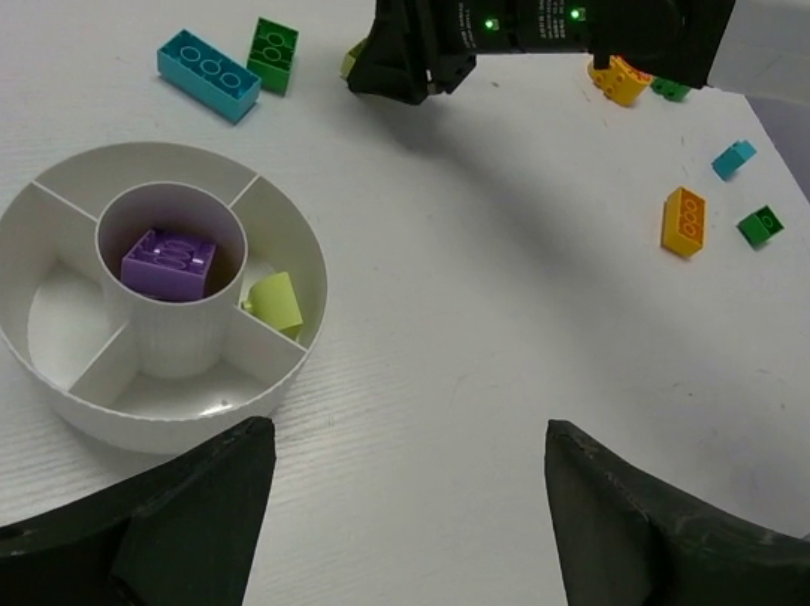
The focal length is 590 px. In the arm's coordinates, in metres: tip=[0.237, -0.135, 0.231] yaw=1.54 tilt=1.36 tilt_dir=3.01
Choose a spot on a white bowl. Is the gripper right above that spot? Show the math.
White bowl: pixel (145, 373)
Spot straight below the gripper: (269, 549)
Offset right in the picture ~ -0.081 m
Offset up in the picture ~ 0.082 m
Picture right, in the arm's axes = (cos(yaw), sin(yaw)) = (cos(1.54), sin(1.54)) = (0.031, 1.000)
Picture up, in the arm's axes = (-sin(yaw), cos(yaw)) = (-1.000, 0.031)
Move = offset right * picture right + offset up * picture up = -0.081 * (0.031, 1.000) + 0.082 * (-1.000, 0.031) = (-0.085, -0.078) m
Target = tip + move = (0.237, -0.135) + (-0.085, -0.078) = (0.152, -0.213) m
Distance to move = sqrt((-0.085)**2 + (-0.078)**2) = 0.115 m
Lined up (within 0.02 m)? 0.115 >= 0.02, so no
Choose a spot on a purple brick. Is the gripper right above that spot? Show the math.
Purple brick: pixel (165, 267)
Spot straight below the gripper: (269, 549)
Offset right in the picture ~ -0.073 m
Offset up in the picture ~ 0.088 m
Picture right, in the arm's axes = (cos(yaw), sin(yaw)) = (cos(1.54), sin(1.54)) = (0.031, 1.000)
Picture up, in the arm's axes = (-sin(yaw), cos(yaw)) = (-1.000, 0.031)
Move = offset right * picture right + offset up * picture up = -0.073 * (0.031, 1.000) + 0.088 * (-1.000, 0.031) = (-0.090, -0.070) m
Target = tip + move = (0.237, -0.135) + (-0.090, -0.070) = (0.147, -0.205) m
Distance to move = sqrt((-0.090)**2 + (-0.070)**2) = 0.114 m
Lined up (within 0.02 m)? 0.114 >= 0.02, so no
